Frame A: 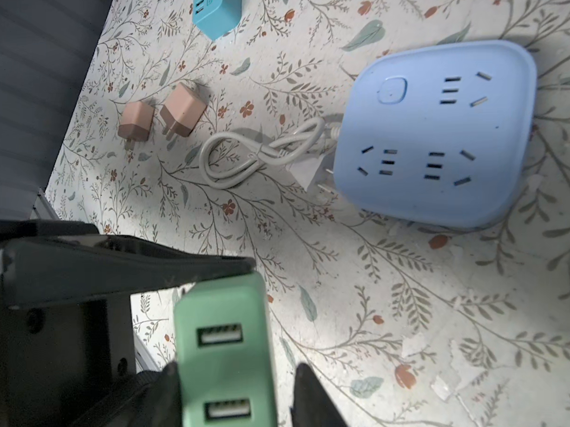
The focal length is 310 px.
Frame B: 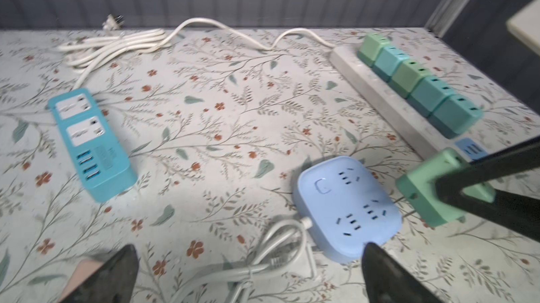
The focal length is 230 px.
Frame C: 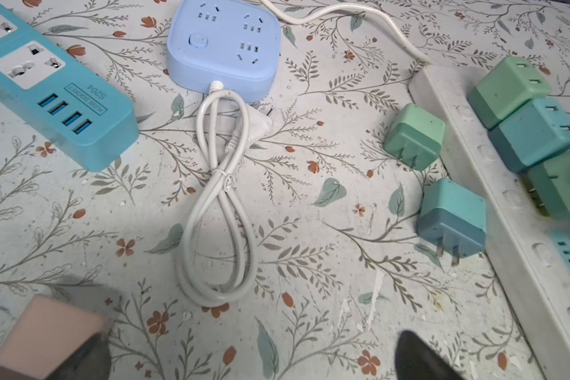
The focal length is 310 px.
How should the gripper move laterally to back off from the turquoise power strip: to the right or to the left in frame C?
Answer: Right
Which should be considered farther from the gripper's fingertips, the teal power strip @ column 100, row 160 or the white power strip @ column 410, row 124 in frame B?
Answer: The white power strip
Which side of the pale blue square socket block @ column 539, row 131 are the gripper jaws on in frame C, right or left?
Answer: Left
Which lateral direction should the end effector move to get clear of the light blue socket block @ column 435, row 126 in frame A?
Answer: Left
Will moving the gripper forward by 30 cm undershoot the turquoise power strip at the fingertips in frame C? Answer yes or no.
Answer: No
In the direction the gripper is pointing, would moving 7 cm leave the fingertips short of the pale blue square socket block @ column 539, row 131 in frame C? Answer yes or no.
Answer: Yes
